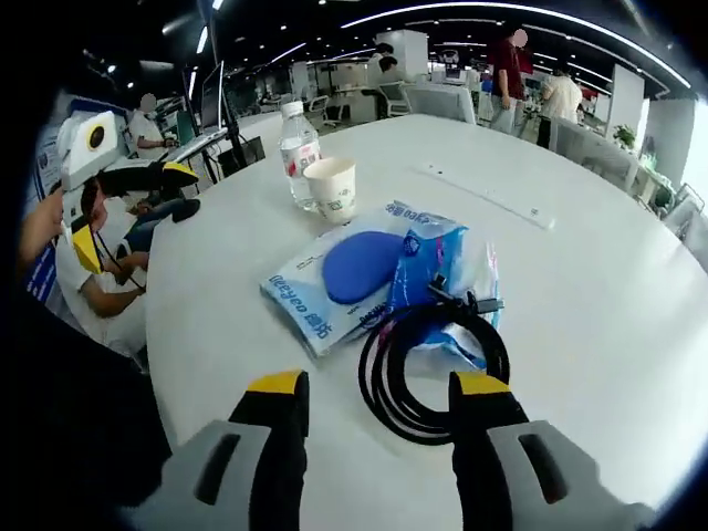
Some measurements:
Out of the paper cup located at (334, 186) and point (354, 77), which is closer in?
The paper cup located at (334, 186) is the nearer one.
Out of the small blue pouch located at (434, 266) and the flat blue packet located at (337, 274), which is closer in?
The small blue pouch is the nearer one.
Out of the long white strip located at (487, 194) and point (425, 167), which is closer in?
The long white strip located at (487, 194) is the nearer one.
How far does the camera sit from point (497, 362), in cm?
About 15.0cm from the camera.
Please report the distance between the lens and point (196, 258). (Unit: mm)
Looks like 323mm.
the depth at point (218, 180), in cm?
About 139.0cm.
